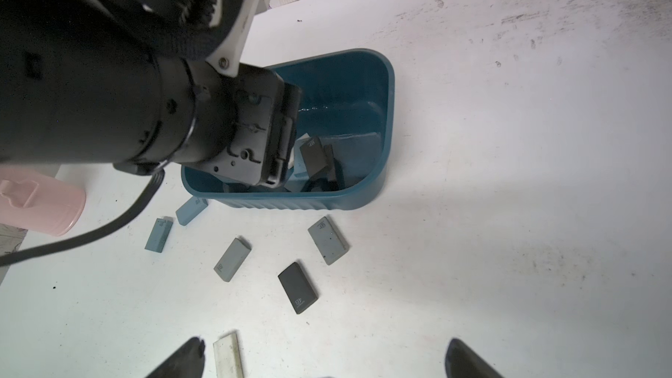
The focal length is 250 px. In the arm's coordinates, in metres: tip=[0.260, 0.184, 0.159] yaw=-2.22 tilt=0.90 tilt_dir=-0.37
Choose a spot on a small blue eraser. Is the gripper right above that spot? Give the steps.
Small blue eraser: pixel (160, 230)
Going straight down, the gripper lands at: (376, 335)
Offset right in the image ≈ -0.295 m
Offset up in the image ≈ 0.124 m
Image right, in the arm's axes = (cos(yaw), sin(yaw)) = (cos(-2.22), sin(-2.22)) = (-0.605, -0.797)
Image up, in the arm's axes = (-sin(yaw), cos(yaw)) = (0.797, -0.605)
Move = offset right × image right + offset up × image up = -0.295 × (-0.605, -0.797) + 0.124 × (0.797, -0.605) = (0.277, 0.160) m
New position = tip + move = (0.260, 0.184) + (0.277, 0.160) = (0.537, 0.344) m
Length of the move = √(0.277² + 0.160²) = 0.320 m
Lined up (within 0.02 m)? 0.320 ≥ 0.02, so no
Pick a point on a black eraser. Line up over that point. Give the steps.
Black eraser: pixel (293, 281)
Going straight down, the gripper lands at: (376, 335)
Offset right in the image ≈ -0.082 m
Offset up in the image ≈ 0.048 m
Image right, in the arm's axes = (cos(yaw), sin(yaw)) = (cos(-2.22), sin(-2.22)) = (-0.605, -0.797)
Image up, in the arm's axes = (-sin(yaw), cos(yaw)) = (0.797, -0.605)
Move = offset right × image right + offset up × image up = -0.082 × (-0.605, -0.797) + 0.048 × (0.797, -0.605) = (0.088, 0.036) m
New position = tip + move = (0.260, 0.184) + (0.088, 0.036) = (0.348, 0.220) m
Length of the move = √(0.088² + 0.036²) = 0.095 m
Lined up before the move (within 0.02 m)? 0.095 ≥ 0.02, so no
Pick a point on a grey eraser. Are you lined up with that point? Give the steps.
Grey eraser: pixel (234, 256)
Going straight down, the gripper lands at: (376, 335)
Offset right in the image ≈ -0.162 m
Offset up in the image ≈ 0.079 m
Image right, in the arm's axes = (cos(yaw), sin(yaw)) = (cos(-2.22), sin(-2.22)) = (-0.605, -0.797)
Image up, in the arm's axes = (-sin(yaw), cos(yaw)) = (0.797, -0.605)
Move = offset right × image right + offset up × image up = -0.162 × (-0.605, -0.797) + 0.079 × (0.797, -0.605) = (0.161, 0.081) m
New position = tip + move = (0.260, 0.184) + (0.161, 0.081) = (0.421, 0.265) m
Length of the move = √(0.161² + 0.081²) = 0.180 m
Lined up (within 0.02 m)? 0.180 ≥ 0.02, so no
